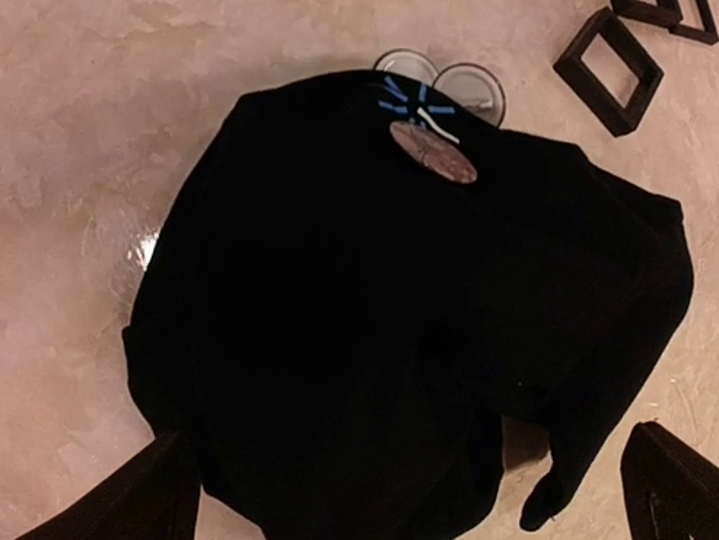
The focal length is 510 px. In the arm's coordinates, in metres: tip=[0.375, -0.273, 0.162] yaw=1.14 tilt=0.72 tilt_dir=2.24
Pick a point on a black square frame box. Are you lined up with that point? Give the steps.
Black square frame box: at (620, 117)
Spot straight below the gripper: (283, 364)
Offset right in the picture ≈ 0.211 m
Offset up in the picture ≈ 0.149 m
Picture right, in the arm's axes = (cos(yaw), sin(yaw)) = (cos(1.14), sin(1.14)) = (0.418, 0.909)
Picture up, in the arm's axes = (-sin(yaw), cos(yaw)) = (-0.909, 0.418)
Move = offset right × picture right + offset up × picture up = 0.211 × (0.418, 0.909) + 0.149 × (-0.909, 0.418) = (-0.047, 0.254) m
Goal = tip + move = (0.375, -0.273) + (-0.047, 0.254) = (0.328, -0.019) m
Distance to move = √((-0.047)² + 0.254²) = 0.258 m
Lined up (within 0.02 m)? 0.258 ≥ 0.02, so no
